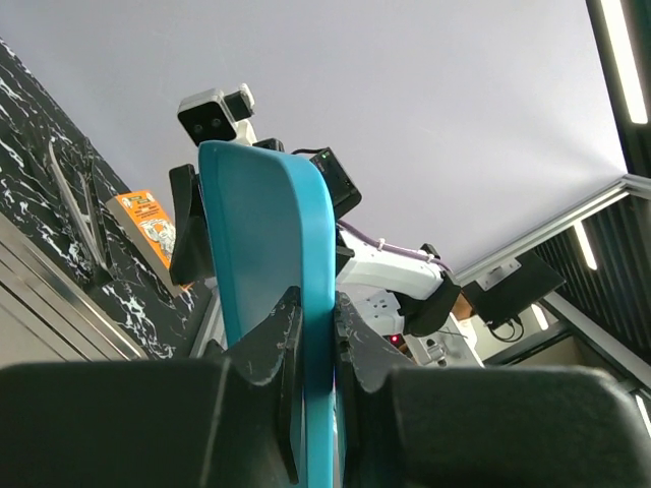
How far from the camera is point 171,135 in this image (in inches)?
30.34

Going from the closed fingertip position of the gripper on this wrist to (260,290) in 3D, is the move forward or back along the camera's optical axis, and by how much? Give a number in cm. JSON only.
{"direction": "forward", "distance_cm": 5.3}

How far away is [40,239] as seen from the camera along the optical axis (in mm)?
492

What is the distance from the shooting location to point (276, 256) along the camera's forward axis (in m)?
0.173

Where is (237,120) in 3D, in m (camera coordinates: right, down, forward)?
(-0.080, -0.114, 0.354)

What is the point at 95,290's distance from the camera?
529 mm

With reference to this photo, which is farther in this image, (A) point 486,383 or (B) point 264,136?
(B) point 264,136

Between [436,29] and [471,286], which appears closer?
[436,29]

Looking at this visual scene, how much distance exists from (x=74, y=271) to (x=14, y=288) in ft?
0.312

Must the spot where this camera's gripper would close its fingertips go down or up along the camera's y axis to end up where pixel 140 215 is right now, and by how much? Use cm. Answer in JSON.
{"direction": "up", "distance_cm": 7.7}

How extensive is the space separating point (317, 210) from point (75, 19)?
0.812 m

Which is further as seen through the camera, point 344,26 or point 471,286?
point 471,286

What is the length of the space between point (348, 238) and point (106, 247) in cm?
36.1

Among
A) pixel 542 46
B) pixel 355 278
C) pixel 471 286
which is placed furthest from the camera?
pixel 471 286

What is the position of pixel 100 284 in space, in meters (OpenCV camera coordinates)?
(-0.313, 0.050, 0.542)

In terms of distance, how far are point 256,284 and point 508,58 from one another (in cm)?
81.3

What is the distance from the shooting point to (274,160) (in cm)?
14.4

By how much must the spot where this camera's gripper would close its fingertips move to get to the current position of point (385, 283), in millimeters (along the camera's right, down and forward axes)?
(81, 29, 393)

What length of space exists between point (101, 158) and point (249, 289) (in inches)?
25.94

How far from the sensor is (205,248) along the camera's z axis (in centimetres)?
29.3

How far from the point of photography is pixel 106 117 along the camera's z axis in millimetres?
746

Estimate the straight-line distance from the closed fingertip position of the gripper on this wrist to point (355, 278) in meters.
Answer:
0.360

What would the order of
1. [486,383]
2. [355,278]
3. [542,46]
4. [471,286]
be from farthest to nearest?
[471,286], [542,46], [355,278], [486,383]

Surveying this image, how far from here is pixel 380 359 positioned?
0.083 m

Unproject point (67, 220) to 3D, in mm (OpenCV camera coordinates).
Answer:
(-366, -39, 554)

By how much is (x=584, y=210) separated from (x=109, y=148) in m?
1.036

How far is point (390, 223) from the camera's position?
0.888 meters
